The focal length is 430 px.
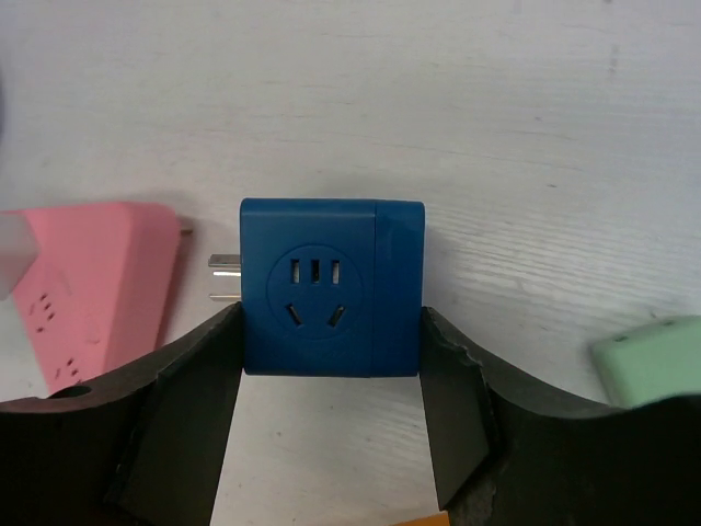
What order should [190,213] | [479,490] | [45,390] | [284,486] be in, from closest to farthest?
1. [479,490]
2. [284,486]
3. [190,213]
4. [45,390]

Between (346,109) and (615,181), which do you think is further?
(346,109)

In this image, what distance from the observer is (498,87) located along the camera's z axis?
0.205 metres

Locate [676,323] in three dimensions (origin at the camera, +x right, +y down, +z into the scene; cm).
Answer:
(12.1, 2.0, 15.8)

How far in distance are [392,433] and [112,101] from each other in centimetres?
27.0

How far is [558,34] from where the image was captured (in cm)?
19.8

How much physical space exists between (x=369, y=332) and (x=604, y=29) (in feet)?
0.584

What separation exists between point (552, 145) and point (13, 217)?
11.33 inches

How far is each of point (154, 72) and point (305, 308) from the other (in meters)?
0.222

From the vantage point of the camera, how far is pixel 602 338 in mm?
183

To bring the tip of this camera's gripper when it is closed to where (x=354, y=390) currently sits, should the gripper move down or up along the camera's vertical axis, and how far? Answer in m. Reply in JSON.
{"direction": "down", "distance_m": 0.044}

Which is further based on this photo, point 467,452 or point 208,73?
point 208,73

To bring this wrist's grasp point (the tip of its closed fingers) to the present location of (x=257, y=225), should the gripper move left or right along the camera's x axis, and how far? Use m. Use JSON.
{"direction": "left", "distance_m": 0.022}

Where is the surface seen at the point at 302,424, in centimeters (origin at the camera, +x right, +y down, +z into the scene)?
(-2.5, 8.1, 22.3)

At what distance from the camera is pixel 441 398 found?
0.359ft

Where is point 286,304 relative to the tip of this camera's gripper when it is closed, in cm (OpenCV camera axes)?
(-1.4, -0.6, -1.5)

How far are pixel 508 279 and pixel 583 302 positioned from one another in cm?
3.3

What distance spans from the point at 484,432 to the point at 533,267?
0.137 meters

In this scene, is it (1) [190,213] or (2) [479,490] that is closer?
(2) [479,490]

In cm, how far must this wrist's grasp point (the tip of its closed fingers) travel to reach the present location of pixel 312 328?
1.6

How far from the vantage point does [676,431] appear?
0.036m

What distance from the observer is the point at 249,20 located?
0.251 m

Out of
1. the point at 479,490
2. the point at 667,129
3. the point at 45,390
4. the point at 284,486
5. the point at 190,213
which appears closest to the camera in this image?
the point at 479,490

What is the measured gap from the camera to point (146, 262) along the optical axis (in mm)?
216

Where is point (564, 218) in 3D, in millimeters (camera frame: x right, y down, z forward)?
(96, -23, 192)

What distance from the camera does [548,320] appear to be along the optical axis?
0.626 feet

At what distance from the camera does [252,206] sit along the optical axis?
5.24 inches
